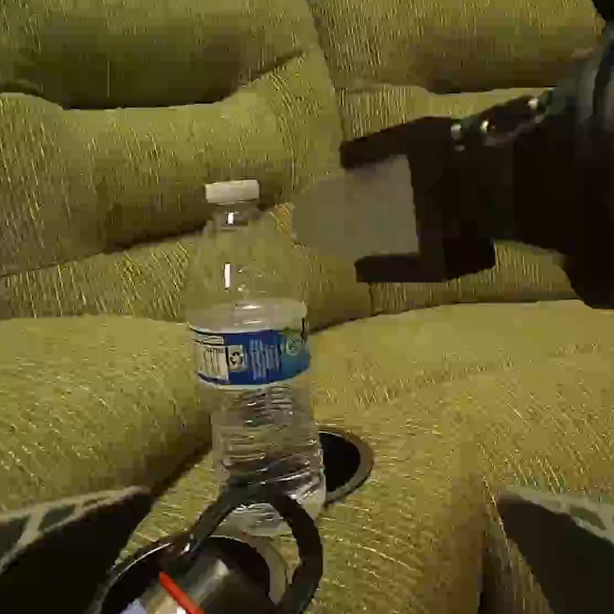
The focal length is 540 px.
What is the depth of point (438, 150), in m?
0.128
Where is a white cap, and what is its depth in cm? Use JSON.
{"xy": [236, 191], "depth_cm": 26.7}
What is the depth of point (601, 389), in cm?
58.2
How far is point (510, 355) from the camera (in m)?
0.677
